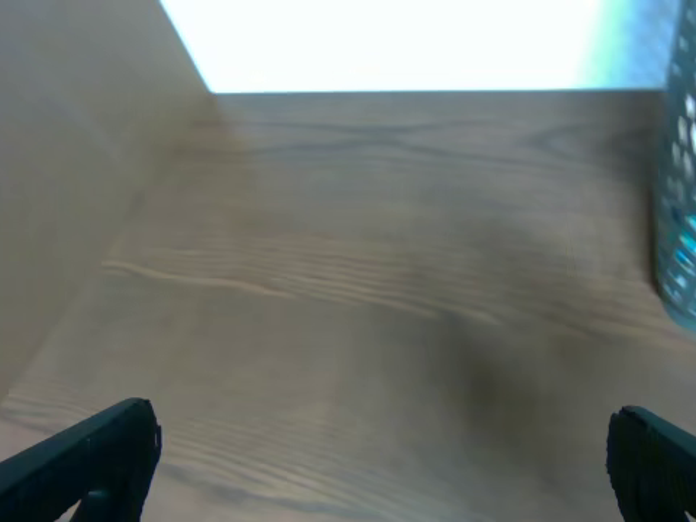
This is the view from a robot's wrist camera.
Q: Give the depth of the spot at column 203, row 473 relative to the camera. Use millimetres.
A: Somewhere near 431 mm.
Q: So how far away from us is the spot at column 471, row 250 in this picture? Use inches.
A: The spot at column 471, row 250 sits about 19.3 in away.
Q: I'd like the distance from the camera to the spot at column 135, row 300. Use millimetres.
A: 574 mm or so.
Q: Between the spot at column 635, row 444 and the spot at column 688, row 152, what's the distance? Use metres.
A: Just about 0.283 m.
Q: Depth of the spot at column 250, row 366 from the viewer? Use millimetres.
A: About 481 mm.
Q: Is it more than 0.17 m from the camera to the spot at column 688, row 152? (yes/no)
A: yes
